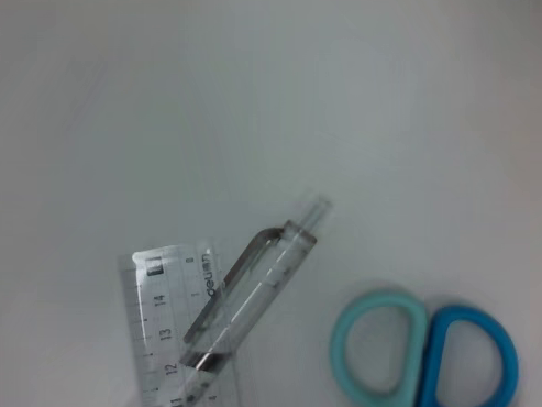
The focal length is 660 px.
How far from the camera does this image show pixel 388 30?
206mm

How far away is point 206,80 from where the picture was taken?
0.687ft

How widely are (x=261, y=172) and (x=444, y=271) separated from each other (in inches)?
2.44

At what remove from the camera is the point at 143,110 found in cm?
21.0

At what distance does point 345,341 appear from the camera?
19.9 cm

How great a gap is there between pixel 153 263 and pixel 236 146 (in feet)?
0.14

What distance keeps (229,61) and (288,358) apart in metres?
0.09

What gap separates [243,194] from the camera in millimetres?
205

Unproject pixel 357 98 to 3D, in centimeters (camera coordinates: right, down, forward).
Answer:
(2.7, -3.2, 20.5)

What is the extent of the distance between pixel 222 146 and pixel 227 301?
0.05 meters

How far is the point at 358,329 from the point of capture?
0.20 meters

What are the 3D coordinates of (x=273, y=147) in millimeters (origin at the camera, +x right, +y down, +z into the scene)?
(1, -17, 206)

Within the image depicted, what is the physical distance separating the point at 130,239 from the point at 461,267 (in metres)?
0.10

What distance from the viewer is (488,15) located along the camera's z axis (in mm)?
203

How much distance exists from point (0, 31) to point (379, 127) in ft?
0.42

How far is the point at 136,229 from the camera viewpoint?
0.679 ft

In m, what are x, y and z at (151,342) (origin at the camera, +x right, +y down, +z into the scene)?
(-0.036, 0.042, 0.201)

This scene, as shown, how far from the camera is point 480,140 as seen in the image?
20.0cm
